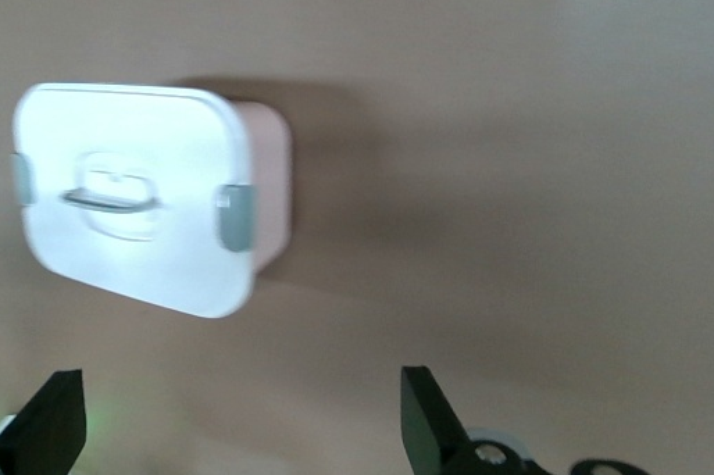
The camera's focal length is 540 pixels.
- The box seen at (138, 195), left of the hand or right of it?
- Should be left.
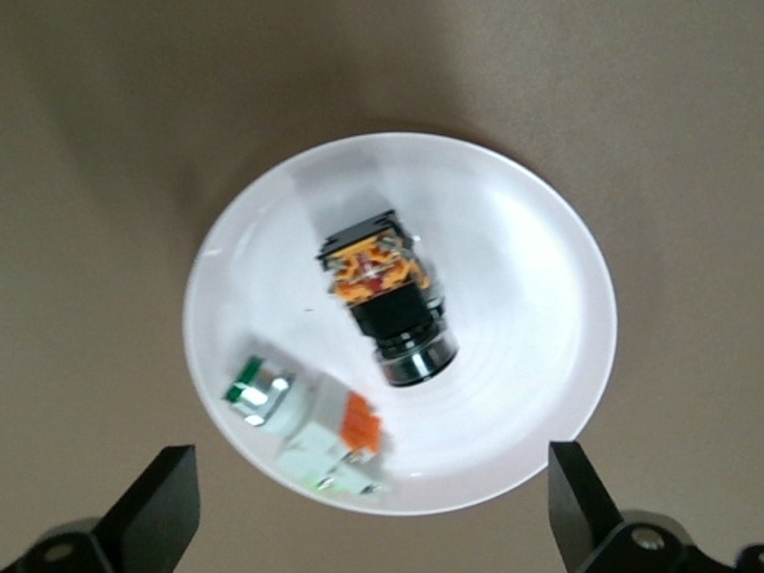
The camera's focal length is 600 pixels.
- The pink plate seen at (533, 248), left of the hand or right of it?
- Should be right.
